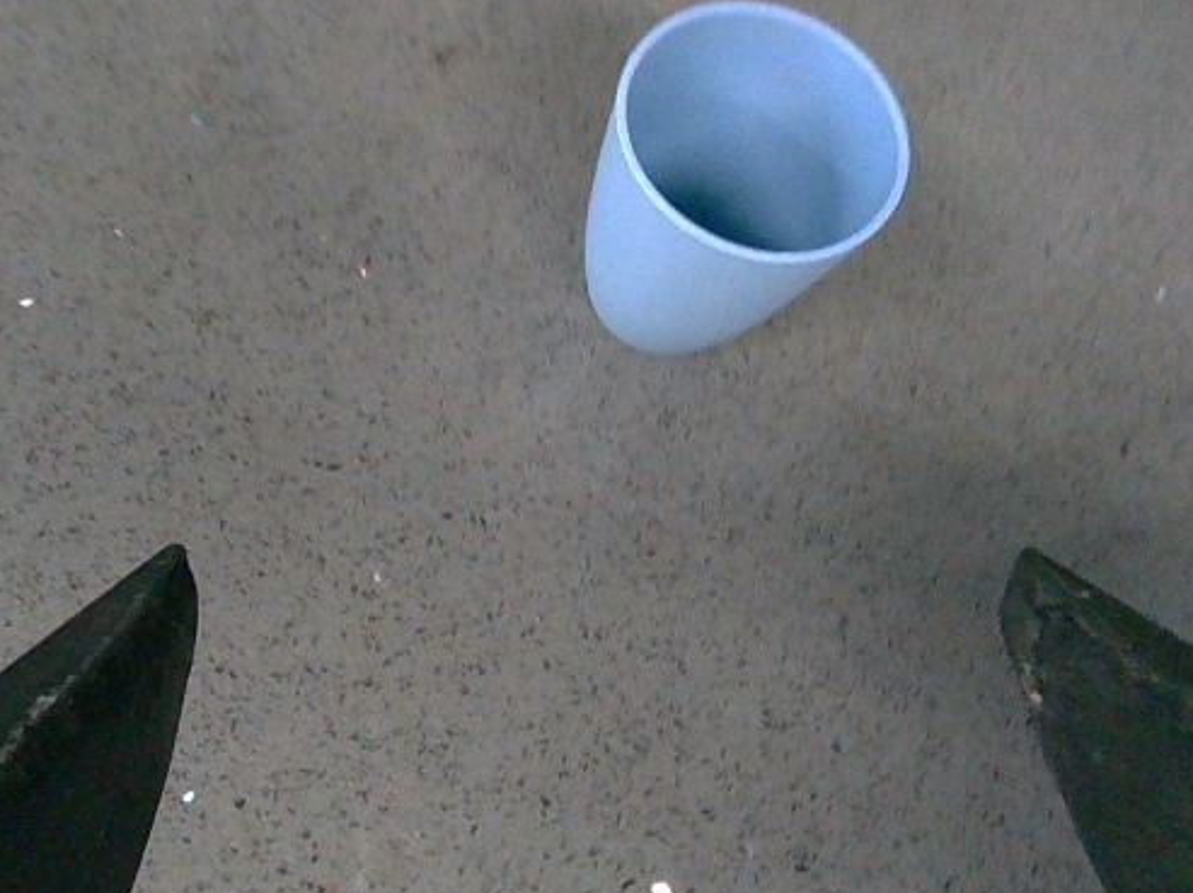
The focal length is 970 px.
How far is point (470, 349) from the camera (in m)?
0.33
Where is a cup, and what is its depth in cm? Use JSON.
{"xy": [756, 146], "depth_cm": 30.3}
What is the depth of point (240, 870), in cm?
26.6
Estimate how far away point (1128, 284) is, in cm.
37.0
